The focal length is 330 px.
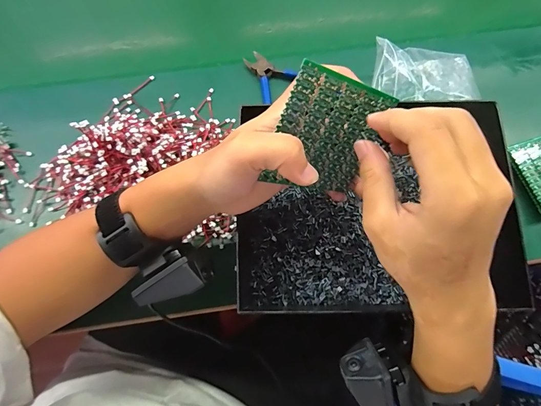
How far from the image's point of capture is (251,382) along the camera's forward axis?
1.485 ft

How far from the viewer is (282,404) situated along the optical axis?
17.69 inches

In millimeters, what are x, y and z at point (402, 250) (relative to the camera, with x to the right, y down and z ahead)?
(75, 27, 179)

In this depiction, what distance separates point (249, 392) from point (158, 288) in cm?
26.2

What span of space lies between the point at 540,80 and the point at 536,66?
1.9 cm

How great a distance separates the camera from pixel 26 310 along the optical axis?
26.6cm

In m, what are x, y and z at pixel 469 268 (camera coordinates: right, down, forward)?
(0.109, 0.036, 0.171)

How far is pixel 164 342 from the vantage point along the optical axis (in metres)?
0.543

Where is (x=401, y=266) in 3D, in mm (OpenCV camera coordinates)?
(76, 37, 185)

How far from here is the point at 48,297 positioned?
0.263 metres

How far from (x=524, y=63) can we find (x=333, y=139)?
1.192 feet

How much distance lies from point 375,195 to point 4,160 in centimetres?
42.9

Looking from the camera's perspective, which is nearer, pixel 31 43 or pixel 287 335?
pixel 287 335

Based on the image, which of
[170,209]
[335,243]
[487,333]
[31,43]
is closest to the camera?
[487,333]

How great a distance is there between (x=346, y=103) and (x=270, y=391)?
40.4 cm

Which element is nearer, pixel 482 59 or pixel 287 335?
pixel 482 59

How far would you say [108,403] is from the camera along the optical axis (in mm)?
368

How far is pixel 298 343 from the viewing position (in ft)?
1.587

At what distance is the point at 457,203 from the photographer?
0.494 ft

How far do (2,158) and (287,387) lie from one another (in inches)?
18.09

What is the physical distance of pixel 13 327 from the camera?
0.894ft

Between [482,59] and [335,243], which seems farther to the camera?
[482,59]

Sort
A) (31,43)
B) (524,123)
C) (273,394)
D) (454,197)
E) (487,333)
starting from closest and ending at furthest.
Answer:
1. (454,197)
2. (487,333)
3. (524,123)
4. (273,394)
5. (31,43)
